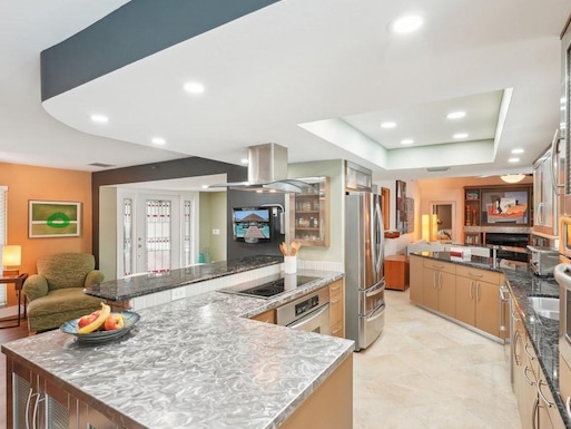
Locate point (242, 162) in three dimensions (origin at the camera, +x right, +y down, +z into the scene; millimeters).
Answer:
(-521, -633, 3801)

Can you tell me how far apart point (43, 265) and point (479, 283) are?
248 inches

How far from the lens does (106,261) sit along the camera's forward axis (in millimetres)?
5887

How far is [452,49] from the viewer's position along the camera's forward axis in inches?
49.4

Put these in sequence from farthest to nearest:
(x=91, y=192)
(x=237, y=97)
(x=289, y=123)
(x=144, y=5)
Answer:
(x=91, y=192), (x=289, y=123), (x=237, y=97), (x=144, y=5)

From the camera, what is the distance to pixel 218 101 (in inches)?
72.7

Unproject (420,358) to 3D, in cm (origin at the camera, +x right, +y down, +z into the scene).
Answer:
(146, 156, 332)

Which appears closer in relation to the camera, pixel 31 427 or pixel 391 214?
pixel 31 427

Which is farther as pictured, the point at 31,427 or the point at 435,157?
the point at 435,157

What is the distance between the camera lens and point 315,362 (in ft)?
4.39

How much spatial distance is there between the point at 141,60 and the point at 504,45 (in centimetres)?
149

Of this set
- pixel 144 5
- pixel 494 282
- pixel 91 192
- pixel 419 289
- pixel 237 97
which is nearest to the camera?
pixel 144 5

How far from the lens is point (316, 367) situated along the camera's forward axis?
1296 mm

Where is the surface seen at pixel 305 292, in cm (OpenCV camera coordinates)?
(19, 71, 284)

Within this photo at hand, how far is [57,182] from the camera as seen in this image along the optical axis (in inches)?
222

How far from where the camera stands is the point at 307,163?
388cm

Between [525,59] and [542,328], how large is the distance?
1.50 m

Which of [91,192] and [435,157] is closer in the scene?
[435,157]

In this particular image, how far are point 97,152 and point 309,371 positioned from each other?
4251mm

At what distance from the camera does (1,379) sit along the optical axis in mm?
3104

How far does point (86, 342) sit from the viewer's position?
159cm

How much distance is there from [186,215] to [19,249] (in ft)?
9.73

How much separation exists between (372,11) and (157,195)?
6.37 metres
